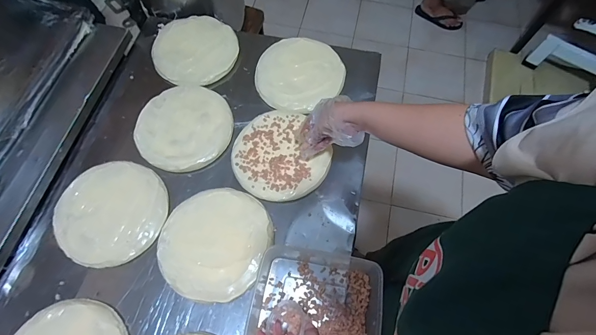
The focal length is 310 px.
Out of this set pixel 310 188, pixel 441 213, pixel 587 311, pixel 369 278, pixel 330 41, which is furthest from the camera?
pixel 330 41

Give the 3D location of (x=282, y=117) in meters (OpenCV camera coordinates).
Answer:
(-0.033, -0.107, 0.663)

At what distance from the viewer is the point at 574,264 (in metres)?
0.190

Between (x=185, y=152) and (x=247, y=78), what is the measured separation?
231mm

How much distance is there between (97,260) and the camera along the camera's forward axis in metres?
0.554

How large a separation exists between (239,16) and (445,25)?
1311 mm

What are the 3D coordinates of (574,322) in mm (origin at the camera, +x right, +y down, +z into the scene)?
(163, 91, 184)

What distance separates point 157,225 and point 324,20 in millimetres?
1533

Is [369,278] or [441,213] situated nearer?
[369,278]

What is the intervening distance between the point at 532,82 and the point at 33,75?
1.993 metres

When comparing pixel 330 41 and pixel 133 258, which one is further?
pixel 330 41

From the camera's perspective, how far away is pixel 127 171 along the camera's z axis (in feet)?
2.035

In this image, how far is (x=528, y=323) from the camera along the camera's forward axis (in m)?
0.199

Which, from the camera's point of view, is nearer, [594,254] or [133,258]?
[594,254]

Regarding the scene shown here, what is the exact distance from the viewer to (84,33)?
702mm

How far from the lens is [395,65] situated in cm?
163.1

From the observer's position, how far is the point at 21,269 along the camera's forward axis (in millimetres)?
563

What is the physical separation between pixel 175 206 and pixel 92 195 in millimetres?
156

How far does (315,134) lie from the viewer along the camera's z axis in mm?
550

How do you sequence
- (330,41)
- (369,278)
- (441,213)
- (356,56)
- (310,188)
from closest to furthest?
(369,278)
(310,188)
(356,56)
(441,213)
(330,41)

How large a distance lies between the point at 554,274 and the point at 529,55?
70.00 inches

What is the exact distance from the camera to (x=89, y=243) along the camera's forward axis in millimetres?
560

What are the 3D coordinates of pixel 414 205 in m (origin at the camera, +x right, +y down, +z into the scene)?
(0.499, 0.165, 1.338)
